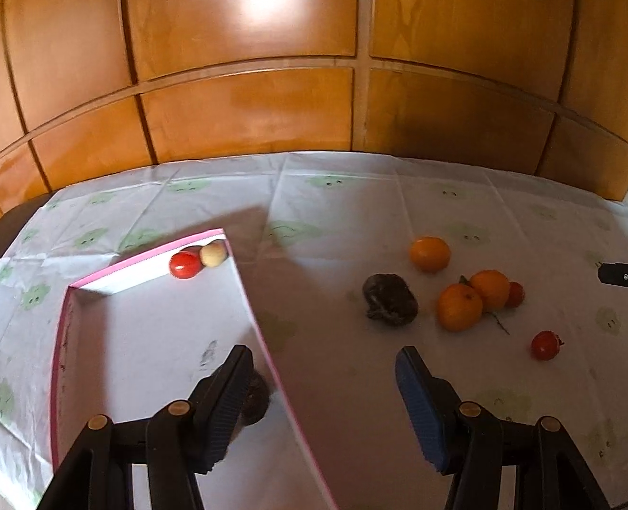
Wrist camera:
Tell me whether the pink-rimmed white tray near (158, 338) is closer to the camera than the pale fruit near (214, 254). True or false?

True.

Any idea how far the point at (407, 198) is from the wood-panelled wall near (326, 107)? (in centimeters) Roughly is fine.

20 centimeters.

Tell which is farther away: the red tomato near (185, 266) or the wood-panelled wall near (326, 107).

The wood-panelled wall.

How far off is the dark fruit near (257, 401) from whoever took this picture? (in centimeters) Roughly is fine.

15 centimeters.

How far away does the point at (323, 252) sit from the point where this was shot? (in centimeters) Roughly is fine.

28 centimeters.

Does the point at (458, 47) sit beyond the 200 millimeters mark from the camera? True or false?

True.

